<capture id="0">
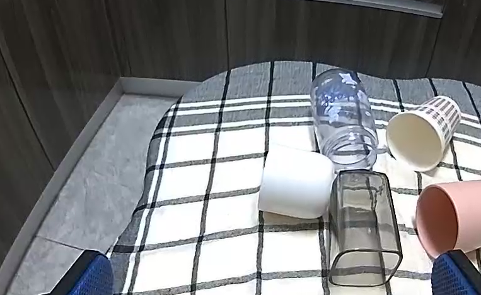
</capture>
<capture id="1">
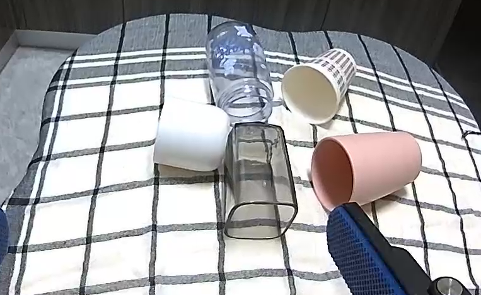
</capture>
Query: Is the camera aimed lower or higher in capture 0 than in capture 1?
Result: Higher
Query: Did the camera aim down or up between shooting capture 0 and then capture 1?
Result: Down
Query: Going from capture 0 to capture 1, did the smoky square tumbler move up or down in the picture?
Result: Up
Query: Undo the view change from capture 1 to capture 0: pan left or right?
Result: Right
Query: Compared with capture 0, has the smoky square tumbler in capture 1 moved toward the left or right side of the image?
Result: Left
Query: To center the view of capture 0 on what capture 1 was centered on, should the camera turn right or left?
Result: Right
